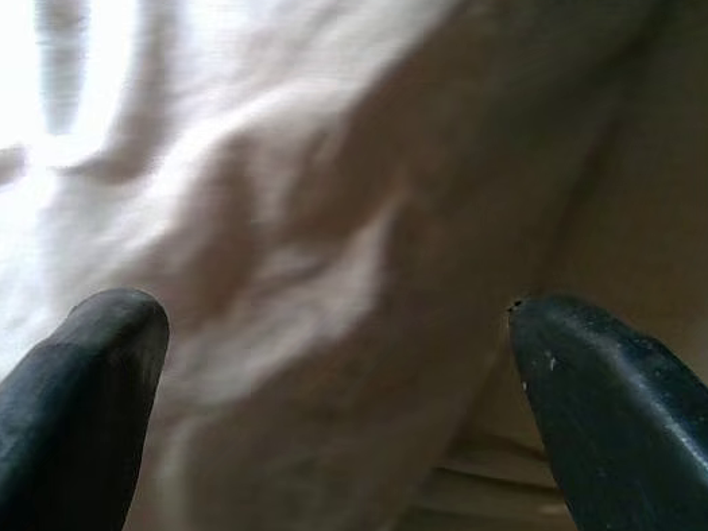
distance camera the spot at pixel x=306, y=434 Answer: 16.1 centimetres.
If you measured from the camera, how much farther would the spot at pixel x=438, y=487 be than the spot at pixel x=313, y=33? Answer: 9.4 centimetres.
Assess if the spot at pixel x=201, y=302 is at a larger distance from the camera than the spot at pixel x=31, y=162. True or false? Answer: False.
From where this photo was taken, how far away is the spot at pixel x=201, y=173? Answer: 14.5 centimetres.
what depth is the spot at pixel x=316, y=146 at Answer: 14.6 centimetres.
